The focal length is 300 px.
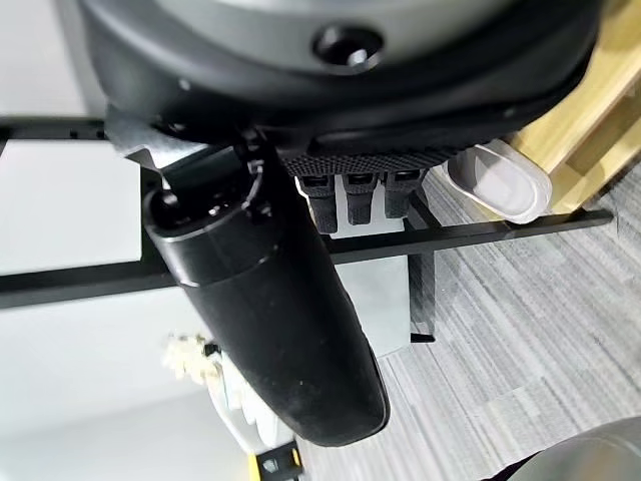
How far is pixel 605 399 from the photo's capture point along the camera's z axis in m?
0.590

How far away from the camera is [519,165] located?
42.7 centimetres

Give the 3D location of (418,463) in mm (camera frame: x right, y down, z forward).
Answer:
(375, 813, 1133)

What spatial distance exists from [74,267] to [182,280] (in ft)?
1.000

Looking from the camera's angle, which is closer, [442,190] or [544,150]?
[544,150]

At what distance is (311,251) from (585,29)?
0.056m

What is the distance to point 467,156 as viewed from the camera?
48.4 centimetres

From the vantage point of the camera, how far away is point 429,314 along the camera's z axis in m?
1.015

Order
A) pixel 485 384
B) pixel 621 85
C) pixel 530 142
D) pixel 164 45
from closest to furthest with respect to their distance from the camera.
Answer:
pixel 164 45 < pixel 621 85 < pixel 530 142 < pixel 485 384

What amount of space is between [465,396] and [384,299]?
0.398m

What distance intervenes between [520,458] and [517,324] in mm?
350

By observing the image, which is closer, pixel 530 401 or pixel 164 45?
pixel 164 45

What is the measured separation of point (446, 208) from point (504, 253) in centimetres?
21.5

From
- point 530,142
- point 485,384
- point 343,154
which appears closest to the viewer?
point 343,154

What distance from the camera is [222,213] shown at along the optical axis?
5.5 centimetres

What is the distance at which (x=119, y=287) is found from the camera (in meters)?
0.295

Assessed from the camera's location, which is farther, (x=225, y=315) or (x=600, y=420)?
(x=600, y=420)

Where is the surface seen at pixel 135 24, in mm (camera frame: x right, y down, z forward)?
(-24, -29, 39)

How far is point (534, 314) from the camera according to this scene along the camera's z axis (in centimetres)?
70.8

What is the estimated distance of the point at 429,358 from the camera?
1.033m

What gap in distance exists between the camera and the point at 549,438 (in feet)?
2.270

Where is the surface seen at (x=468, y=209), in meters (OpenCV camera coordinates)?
(0.416, -0.108, 0.840)

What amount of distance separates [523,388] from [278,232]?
3.034 feet
